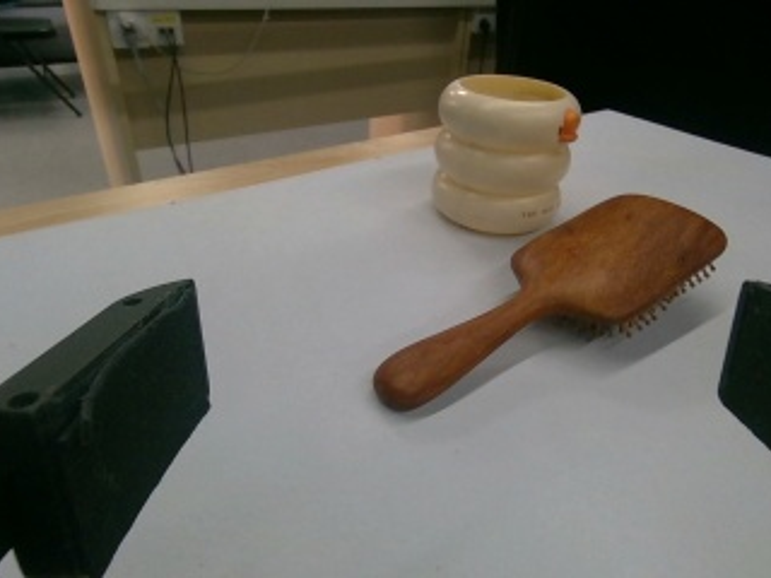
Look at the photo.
From this photo, how wide is the brush handle in inches? Round it. Number only. -> 1
Estimate the camera's range to the brush handle. (in inches) Round it. Number only. -> 10
